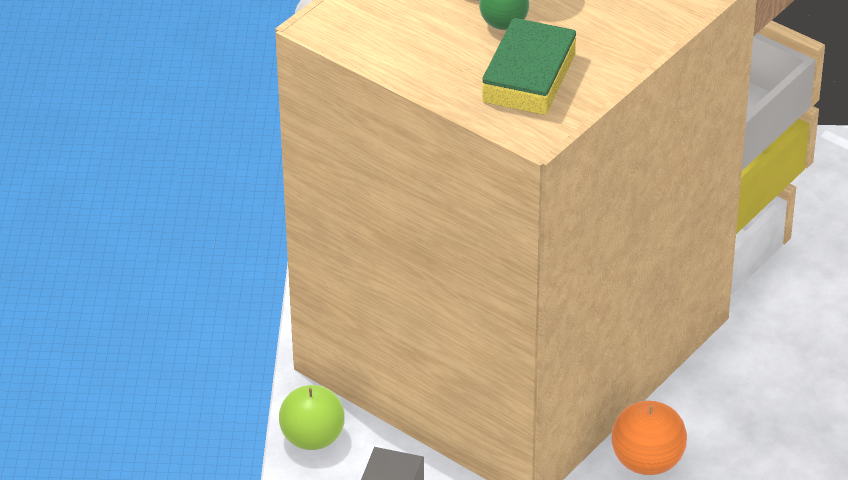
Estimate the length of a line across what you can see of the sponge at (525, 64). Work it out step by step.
True size ≈ 6.2 cm
Opposite edges: (496, 50), (561, 81)
Size in pixels = √((561 − 496)² + (81 − 50)²) = 72 px
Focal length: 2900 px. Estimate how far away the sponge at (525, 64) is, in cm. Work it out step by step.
Depth = focal length × true size ÷ size in pixels = 2900 × 6.2 ÷ 72 = 249.7 cm
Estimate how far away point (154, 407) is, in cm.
370.4
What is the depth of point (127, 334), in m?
3.803
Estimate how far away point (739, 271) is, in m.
2.895
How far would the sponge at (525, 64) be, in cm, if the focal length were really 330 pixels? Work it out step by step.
Depth = focal length × true size ÷ size in pixels = 330 × 6.2 ÷ 72 = 28.4 cm
